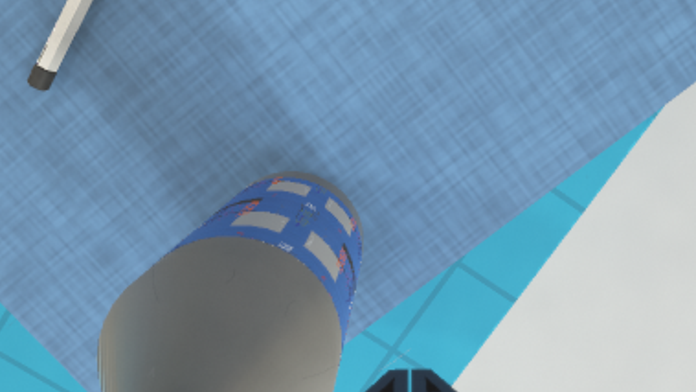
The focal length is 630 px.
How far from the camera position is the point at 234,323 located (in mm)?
164

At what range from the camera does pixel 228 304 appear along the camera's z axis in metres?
0.17

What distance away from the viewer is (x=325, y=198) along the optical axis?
27.2cm

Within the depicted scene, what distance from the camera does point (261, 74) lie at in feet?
0.96

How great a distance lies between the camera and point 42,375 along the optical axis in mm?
335

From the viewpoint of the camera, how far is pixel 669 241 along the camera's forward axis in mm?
1201

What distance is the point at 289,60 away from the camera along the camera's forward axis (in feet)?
0.95
